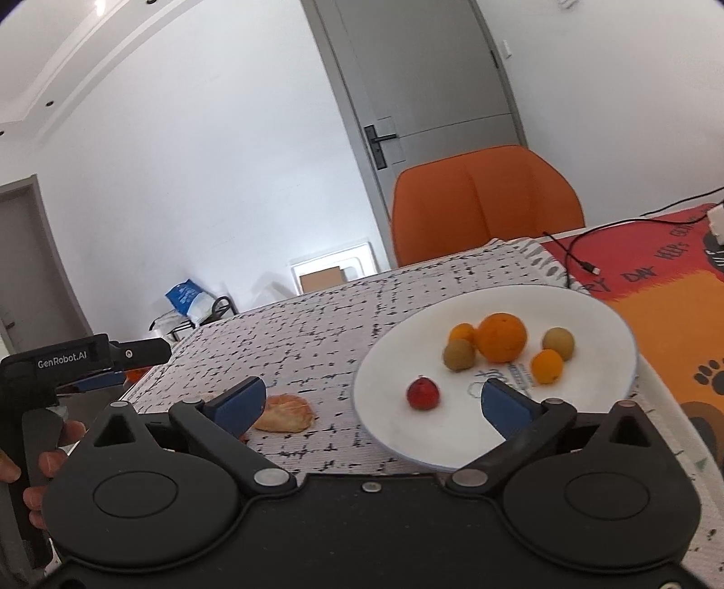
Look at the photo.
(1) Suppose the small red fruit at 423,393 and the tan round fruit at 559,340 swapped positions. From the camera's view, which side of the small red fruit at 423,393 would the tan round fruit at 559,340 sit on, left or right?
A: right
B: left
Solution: B
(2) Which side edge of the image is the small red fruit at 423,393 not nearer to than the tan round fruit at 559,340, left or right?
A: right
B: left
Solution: A
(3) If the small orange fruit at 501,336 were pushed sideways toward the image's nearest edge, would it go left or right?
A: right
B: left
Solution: A
